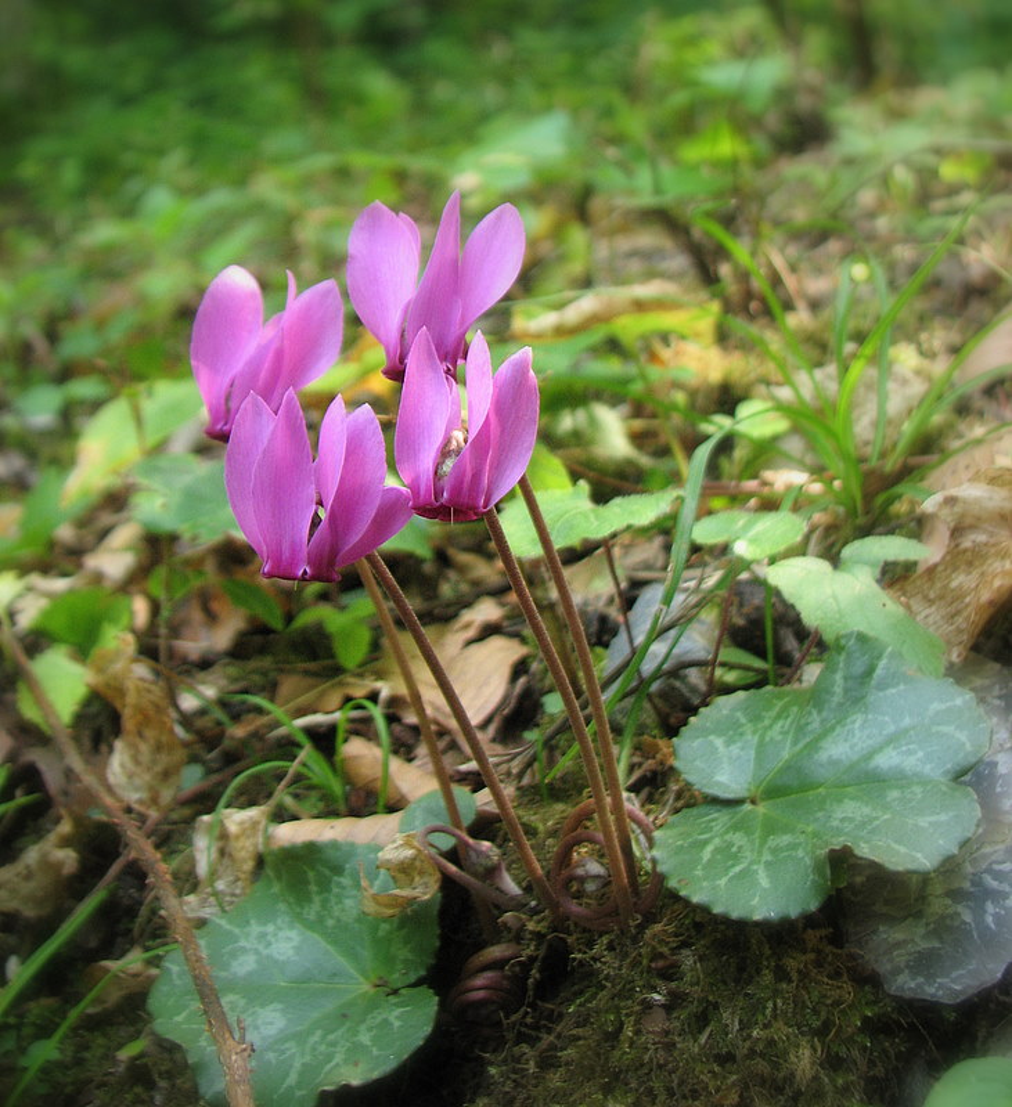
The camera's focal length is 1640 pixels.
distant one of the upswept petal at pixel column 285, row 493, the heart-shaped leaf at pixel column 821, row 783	the heart-shaped leaf
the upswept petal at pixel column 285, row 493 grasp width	0.3 in
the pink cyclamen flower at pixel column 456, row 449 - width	0.7 in
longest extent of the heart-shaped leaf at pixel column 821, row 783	2.1 in
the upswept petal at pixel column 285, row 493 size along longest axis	1.0 in
